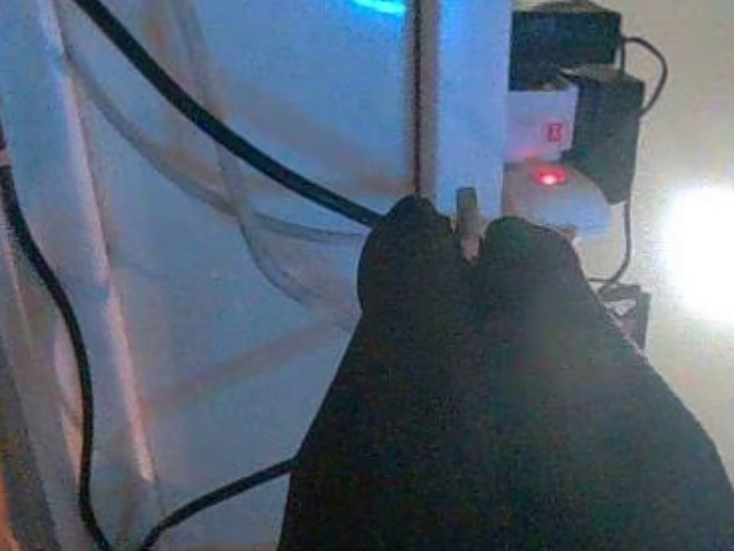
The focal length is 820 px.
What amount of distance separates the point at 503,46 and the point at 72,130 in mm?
204

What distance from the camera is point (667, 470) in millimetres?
61

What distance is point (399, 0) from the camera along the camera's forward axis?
1.211 ft

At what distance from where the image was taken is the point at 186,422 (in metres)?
0.496

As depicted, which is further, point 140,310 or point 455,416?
point 140,310

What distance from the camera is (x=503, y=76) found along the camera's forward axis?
1.239 feet

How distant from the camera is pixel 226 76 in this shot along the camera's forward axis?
374 mm

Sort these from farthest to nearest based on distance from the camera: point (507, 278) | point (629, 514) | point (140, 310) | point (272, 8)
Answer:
point (140, 310)
point (272, 8)
point (507, 278)
point (629, 514)

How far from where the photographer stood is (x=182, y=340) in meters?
0.463

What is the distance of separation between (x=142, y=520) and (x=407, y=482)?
0.487 meters

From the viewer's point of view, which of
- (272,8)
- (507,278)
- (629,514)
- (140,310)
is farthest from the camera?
(140,310)

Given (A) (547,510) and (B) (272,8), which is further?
(B) (272,8)

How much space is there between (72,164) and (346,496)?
14.03 inches

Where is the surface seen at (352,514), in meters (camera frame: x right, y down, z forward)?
(-0.001, 0.018, 0.062)

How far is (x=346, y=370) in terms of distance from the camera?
0.075 meters

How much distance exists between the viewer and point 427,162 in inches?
16.07

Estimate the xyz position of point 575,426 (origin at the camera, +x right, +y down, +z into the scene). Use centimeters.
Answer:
(1.6, 1.2, 6.4)

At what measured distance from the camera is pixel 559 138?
18.57 inches

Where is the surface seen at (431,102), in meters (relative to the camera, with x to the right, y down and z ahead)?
(0.032, -0.084, 0.390)

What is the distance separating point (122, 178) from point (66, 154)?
3.0cm

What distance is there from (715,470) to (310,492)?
0.031 metres

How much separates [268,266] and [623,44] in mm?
246
